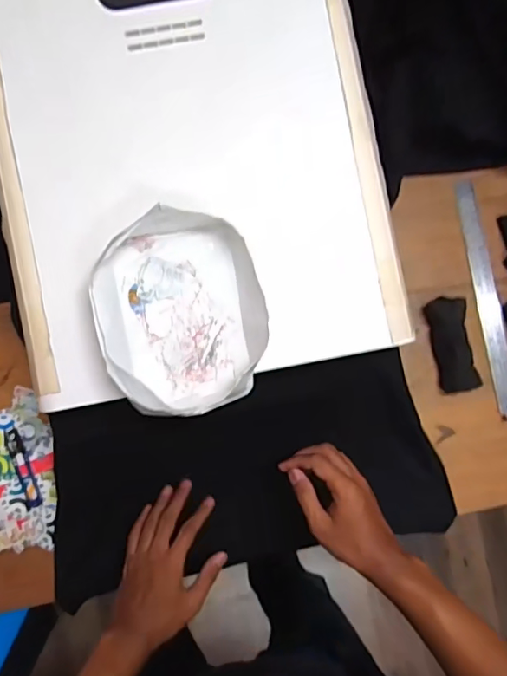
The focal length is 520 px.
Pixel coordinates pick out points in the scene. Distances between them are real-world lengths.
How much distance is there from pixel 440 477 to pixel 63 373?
19.64 inches

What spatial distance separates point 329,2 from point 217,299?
1.126ft

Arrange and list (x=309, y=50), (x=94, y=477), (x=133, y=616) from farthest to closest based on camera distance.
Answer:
1. (x=94, y=477)
2. (x=309, y=50)
3. (x=133, y=616)

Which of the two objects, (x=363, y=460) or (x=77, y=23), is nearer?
(x=77, y=23)

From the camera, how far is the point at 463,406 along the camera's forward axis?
0.731 metres

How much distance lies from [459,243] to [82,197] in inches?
19.96

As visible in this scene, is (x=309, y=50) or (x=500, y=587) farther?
(x=500, y=587)

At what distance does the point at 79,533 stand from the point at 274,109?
0.558 metres

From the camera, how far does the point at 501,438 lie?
735 mm

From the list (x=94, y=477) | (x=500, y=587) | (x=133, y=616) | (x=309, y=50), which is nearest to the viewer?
(x=133, y=616)

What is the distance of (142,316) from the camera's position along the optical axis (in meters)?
0.529

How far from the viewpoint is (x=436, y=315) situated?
2.403 ft

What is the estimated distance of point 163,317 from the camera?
53.1 centimetres

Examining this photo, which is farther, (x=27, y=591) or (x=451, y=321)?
(x=451, y=321)

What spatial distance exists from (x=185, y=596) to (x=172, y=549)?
0.053 meters

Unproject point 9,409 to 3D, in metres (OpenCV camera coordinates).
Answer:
(-0.322, 0.095, 0.658)

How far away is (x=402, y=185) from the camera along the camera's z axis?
0.746 meters

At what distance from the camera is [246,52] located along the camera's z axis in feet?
1.904

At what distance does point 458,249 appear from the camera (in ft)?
2.492

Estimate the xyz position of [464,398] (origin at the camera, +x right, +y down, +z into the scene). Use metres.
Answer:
(0.280, 0.083, 0.729)

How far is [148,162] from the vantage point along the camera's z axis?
561 mm

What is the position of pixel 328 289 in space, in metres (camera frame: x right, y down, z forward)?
(0.079, -0.050, 0.577)

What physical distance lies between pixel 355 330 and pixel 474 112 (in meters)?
0.343
